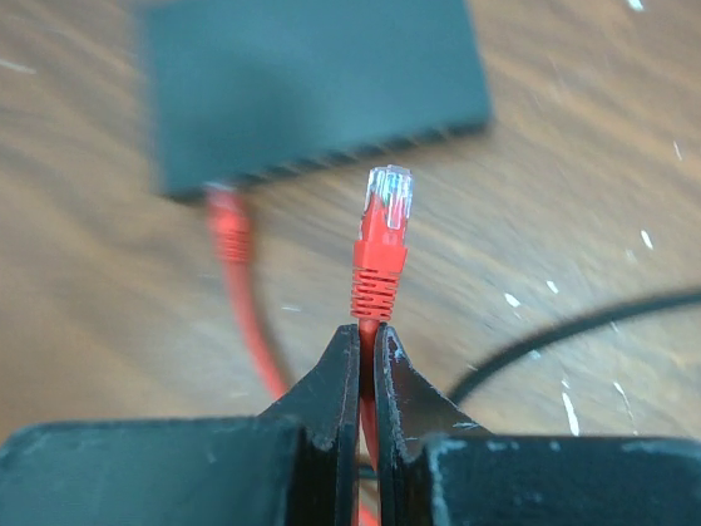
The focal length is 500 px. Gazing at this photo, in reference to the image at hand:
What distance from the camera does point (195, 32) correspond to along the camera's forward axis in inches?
9.55

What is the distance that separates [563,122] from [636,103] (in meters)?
0.035

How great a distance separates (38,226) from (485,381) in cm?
24.8

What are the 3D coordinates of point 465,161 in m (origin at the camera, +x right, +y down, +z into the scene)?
(0.056, -0.049, 0.239)

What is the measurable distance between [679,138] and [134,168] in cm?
27.2

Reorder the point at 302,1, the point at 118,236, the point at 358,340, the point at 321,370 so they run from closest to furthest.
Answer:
1. the point at 321,370
2. the point at 358,340
3. the point at 302,1
4. the point at 118,236

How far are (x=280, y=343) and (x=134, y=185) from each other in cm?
11.5

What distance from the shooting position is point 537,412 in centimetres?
21.9

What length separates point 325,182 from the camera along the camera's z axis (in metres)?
0.249

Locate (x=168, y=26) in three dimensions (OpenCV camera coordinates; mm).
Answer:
(-88, -115, 245)

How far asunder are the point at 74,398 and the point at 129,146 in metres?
0.135

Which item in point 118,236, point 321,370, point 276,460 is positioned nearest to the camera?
point 276,460

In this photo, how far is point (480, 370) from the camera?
0.224m

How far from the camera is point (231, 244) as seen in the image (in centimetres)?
23.7

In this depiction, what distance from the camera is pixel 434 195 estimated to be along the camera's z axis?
23.9 cm

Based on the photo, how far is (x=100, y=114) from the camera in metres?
0.274

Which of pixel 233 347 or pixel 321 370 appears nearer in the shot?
pixel 321 370

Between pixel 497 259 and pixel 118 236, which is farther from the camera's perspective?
pixel 118 236

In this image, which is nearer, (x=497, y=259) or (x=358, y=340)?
(x=358, y=340)

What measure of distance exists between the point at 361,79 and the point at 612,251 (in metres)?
0.140

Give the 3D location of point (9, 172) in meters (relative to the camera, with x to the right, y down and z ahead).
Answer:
(-0.188, -0.050, 0.279)

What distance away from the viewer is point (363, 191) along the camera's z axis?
245mm

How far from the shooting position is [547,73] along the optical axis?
238 mm
